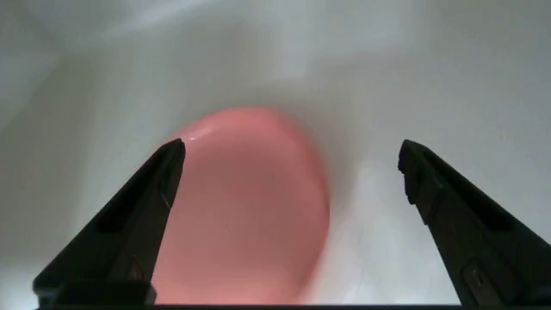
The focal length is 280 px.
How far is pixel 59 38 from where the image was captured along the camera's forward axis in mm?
472

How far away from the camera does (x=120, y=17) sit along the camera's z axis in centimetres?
43.4

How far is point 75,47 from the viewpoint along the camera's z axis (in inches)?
19.02

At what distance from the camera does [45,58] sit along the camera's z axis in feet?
1.643

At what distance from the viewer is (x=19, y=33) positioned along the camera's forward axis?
46.9cm
